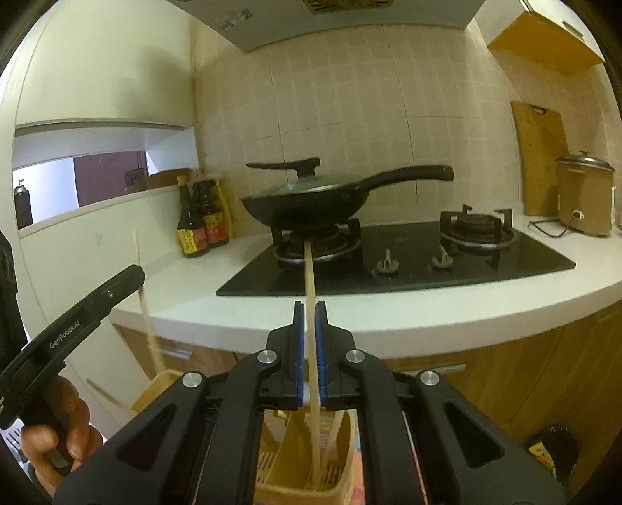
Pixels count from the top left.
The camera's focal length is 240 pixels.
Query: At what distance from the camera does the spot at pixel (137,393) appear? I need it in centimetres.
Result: Approximately 46.8 cm.
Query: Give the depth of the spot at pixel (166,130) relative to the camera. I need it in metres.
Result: Looks like 0.742 m.
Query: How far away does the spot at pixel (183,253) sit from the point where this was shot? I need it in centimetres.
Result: 75.3 cm, roughly.
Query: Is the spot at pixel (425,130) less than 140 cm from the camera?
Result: Yes
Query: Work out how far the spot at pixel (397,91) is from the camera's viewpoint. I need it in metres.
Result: The camera is 0.642 m from the spot at pixel (397,91).
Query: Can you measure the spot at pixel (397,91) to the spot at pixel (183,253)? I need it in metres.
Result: They're about 0.935 m apart.
